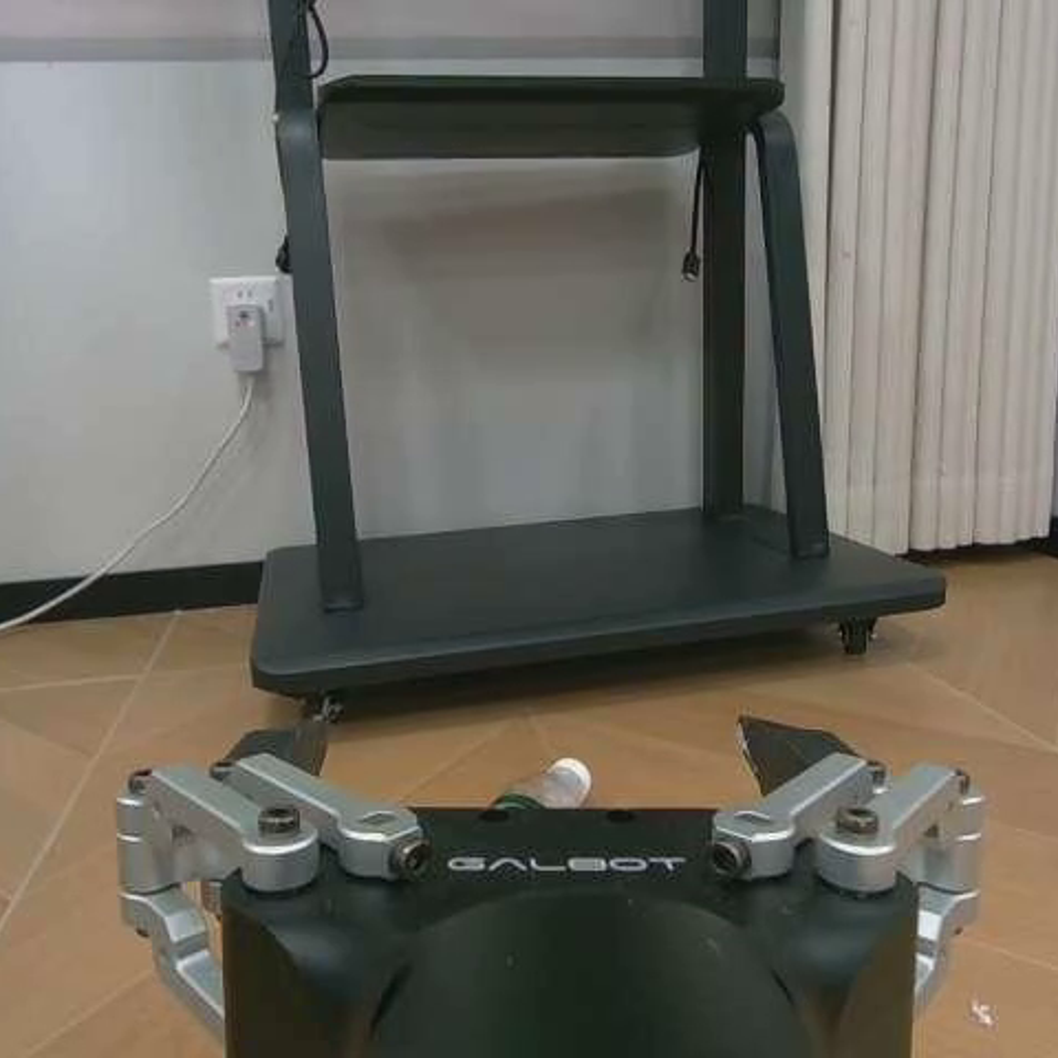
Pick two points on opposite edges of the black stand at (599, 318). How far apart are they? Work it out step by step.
Real size ≈ 54.4 cm
Edge pixels: (599, 78), (599, 653)
Size in pixels = 653 − 78 = 575 px
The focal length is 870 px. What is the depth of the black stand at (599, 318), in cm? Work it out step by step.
Depth = focal length × real size ÷ size in pixels = 870 × 54.4 ÷ 575 = 82.3 cm
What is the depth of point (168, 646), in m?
1.048
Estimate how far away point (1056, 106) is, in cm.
108.1
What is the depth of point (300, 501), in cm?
118.1
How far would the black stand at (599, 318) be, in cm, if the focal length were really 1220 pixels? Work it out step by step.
Depth = focal length × real size ÷ size in pixels = 1220 × 54.4 ÷ 575 = 115.4 cm
